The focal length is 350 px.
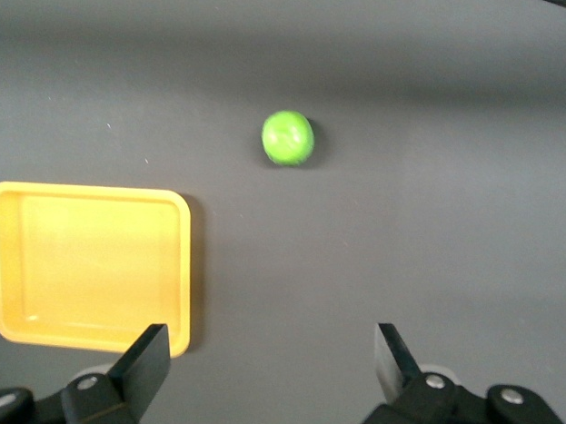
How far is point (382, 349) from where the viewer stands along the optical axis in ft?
0.445

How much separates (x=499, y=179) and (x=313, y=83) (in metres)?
0.300

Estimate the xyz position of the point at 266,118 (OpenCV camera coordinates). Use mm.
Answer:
(-24, -138, 519)

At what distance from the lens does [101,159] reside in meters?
0.555

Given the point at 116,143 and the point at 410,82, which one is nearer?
the point at 410,82

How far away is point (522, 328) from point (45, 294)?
2.520 ft

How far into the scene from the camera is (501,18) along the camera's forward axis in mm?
470

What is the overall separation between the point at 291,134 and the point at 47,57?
0.408 metres

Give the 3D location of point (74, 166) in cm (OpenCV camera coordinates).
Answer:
(-33.1, -7.2, 56.1)

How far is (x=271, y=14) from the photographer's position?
49.9 centimetres

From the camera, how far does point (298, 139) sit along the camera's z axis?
45.6 cm

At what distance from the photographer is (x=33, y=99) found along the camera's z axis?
1.815 ft

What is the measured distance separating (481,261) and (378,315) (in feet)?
0.567

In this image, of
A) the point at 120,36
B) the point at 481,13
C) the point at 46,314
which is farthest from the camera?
the point at 46,314

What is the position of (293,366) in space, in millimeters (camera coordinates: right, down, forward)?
(18, 249, 566)

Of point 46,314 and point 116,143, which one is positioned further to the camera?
point 46,314

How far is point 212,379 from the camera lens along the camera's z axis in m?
0.583

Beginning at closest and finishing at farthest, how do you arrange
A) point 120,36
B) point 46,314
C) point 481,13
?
point 481,13 → point 120,36 → point 46,314

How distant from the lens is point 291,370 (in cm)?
56.7

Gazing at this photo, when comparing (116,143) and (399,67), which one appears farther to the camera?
(116,143)

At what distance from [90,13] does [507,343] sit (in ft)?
2.641

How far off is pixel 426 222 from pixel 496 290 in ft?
0.488

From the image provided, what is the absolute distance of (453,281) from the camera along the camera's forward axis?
1.713ft
